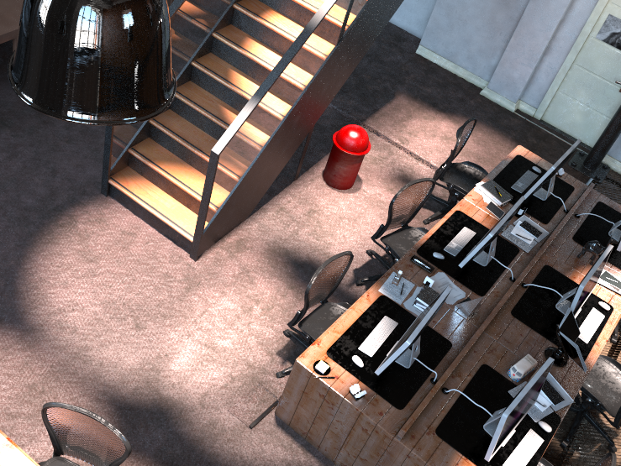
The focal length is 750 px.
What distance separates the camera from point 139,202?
6.85 meters

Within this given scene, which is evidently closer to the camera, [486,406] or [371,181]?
[486,406]

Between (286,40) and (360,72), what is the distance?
301cm

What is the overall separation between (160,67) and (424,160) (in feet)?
23.3

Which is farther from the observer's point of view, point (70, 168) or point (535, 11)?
point (535, 11)

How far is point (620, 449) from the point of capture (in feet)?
21.4

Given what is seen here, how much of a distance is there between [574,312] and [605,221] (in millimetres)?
1781

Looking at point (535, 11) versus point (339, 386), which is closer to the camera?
point (339, 386)

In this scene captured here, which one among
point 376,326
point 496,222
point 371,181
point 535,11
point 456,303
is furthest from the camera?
point 535,11

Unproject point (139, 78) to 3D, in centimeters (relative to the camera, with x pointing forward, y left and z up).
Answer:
(185, 43, 39)

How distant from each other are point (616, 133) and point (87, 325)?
6617 mm

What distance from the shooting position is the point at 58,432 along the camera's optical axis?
14.7 ft

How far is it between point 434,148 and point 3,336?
5.39 m

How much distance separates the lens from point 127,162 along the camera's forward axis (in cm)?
709

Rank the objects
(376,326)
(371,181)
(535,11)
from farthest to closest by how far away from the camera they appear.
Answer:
(535,11) → (371,181) → (376,326)

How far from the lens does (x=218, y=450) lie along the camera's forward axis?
218 inches

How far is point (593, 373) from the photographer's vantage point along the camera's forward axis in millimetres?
6431

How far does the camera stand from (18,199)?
6.77m

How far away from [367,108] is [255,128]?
323cm

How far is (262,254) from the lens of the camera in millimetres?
7052

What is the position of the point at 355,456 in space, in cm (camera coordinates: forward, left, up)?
(549, -33, -164)

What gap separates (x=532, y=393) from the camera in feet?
17.0

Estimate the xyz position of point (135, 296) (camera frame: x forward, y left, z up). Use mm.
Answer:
(6334, 1496, -546)
